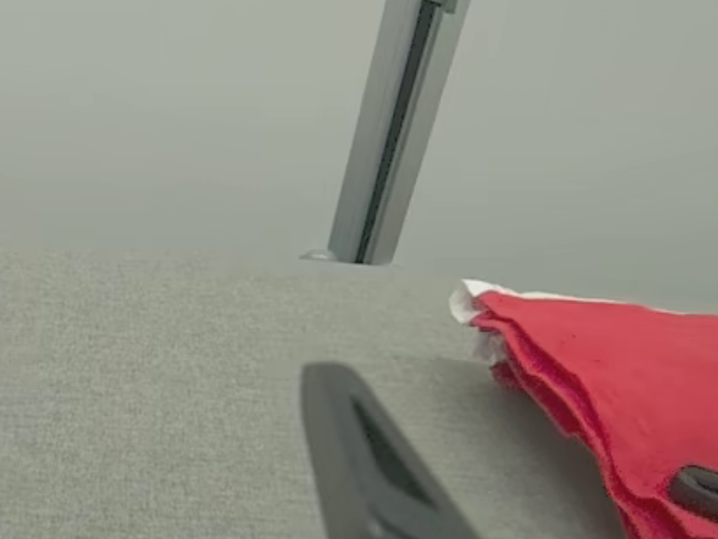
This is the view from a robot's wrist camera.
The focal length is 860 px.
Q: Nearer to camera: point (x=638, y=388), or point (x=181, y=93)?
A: point (x=638, y=388)
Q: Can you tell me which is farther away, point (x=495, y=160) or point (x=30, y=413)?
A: point (x=495, y=160)
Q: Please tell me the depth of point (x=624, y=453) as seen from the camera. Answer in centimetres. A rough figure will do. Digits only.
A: 29
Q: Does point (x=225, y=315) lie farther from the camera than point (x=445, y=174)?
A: Nope.
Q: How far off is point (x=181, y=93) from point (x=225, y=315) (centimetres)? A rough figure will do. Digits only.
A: 41
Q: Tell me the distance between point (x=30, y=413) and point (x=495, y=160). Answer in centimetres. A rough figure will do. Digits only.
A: 61
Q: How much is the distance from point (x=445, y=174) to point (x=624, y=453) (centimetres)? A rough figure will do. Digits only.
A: 56
